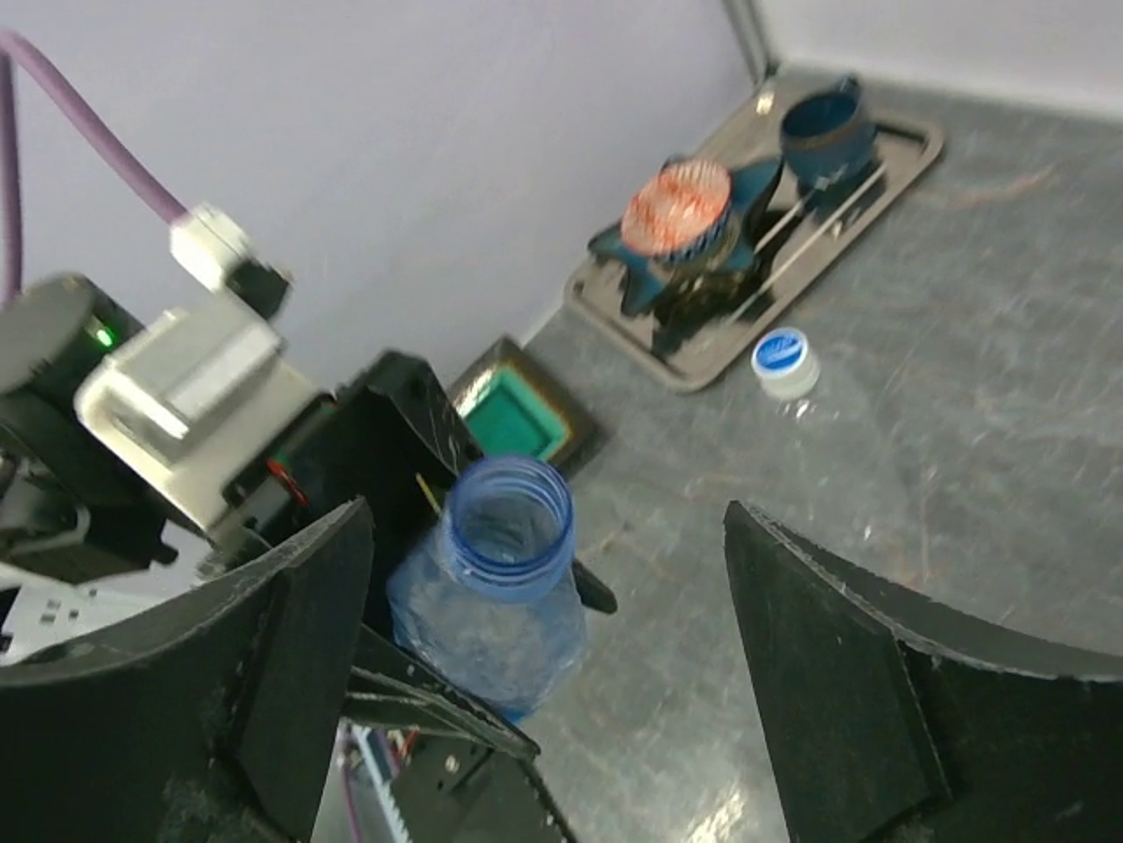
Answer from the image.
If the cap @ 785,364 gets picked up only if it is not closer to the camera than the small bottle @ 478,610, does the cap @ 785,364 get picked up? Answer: Yes
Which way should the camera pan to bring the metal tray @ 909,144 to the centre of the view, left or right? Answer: Right
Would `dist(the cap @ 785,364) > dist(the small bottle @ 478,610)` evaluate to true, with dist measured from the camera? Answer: Yes
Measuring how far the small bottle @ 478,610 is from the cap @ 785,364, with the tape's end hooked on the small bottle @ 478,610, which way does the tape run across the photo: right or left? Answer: Right
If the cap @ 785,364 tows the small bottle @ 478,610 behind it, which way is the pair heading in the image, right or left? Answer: Right
